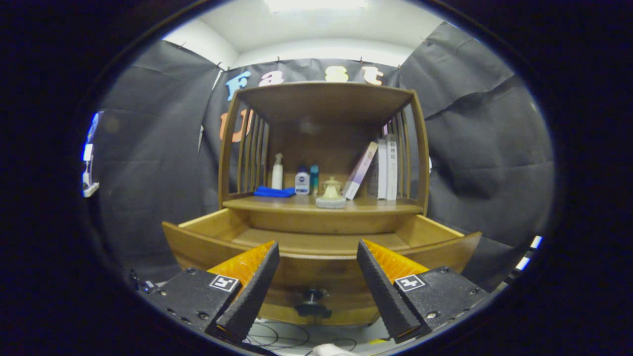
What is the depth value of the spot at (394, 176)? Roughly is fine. The camera is 20 inches from the spot at (394, 176).
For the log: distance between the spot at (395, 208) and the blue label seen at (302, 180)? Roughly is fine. Best guess: 16 inches.
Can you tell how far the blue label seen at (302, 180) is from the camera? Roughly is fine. Looks like 26 inches.
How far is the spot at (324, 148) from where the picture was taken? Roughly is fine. Roughly 28 inches from the viewpoint.
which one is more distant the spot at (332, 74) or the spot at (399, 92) Probably the spot at (332, 74).
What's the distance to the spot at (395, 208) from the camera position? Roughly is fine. It's roughly 14 inches from the lens.
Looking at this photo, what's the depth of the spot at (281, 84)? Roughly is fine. Depth: 14 inches.
